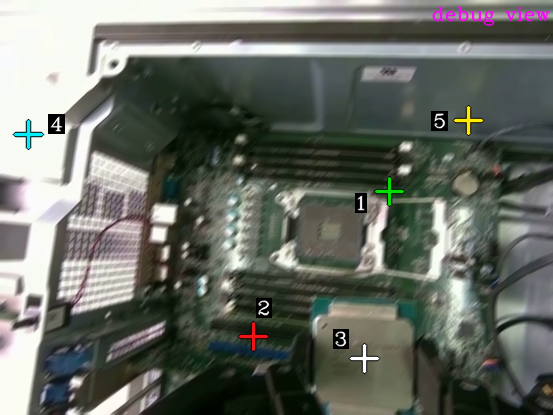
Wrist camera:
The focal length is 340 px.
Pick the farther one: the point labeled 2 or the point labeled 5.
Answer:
the point labeled 2
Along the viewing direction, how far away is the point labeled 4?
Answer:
approx. 34.5 cm
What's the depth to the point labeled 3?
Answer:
approx. 13.8 cm
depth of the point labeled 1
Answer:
approx. 26.8 cm
